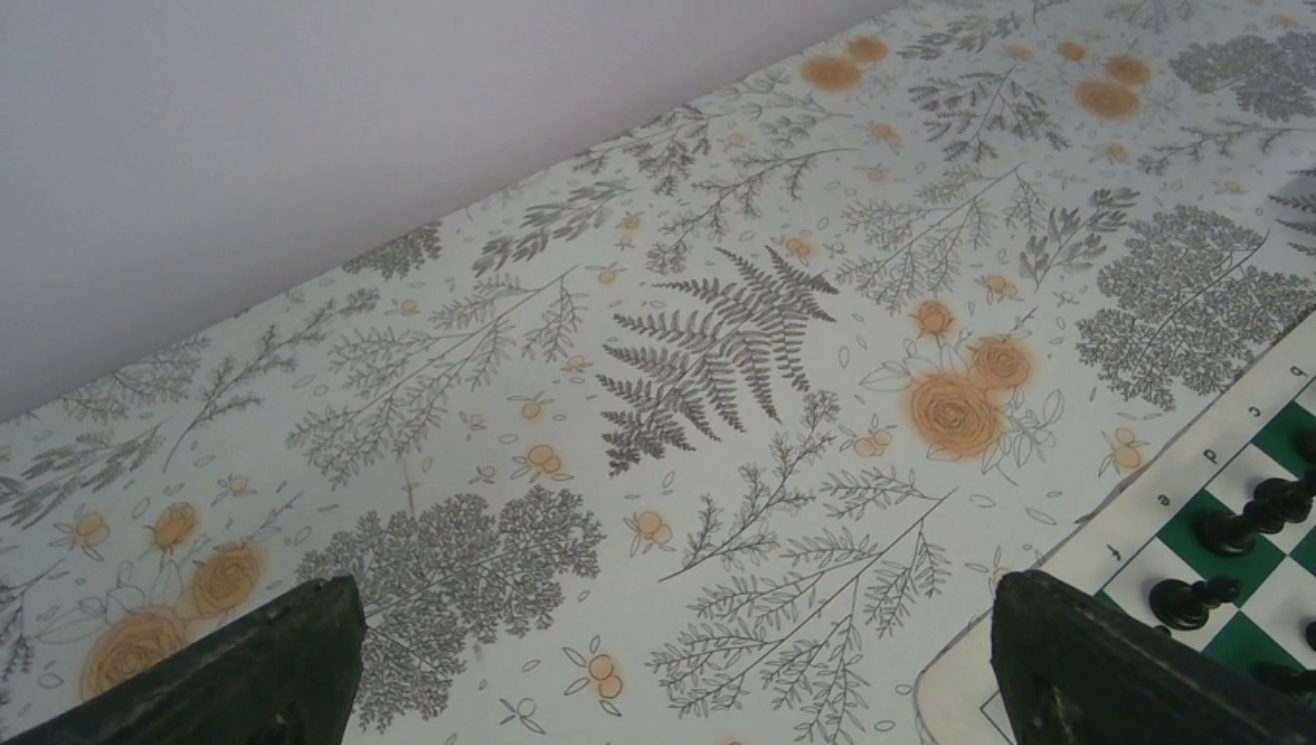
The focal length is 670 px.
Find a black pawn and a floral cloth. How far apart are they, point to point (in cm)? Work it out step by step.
Black pawn: pixel (1181, 601), depth ≈ 26.1 cm
Floral cloth: pixel (678, 422), depth ≈ 31.8 cm
Offset across the image ≈ 20.7 cm
Depth offset = 31.8 − 26.1 = 5.7 cm
Distance = √(offset across the image² + depth offset²) = √(20.7² + 5.7²) = 21.5 cm
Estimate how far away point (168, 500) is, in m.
0.301
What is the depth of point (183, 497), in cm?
30.2
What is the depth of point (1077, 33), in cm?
47.8
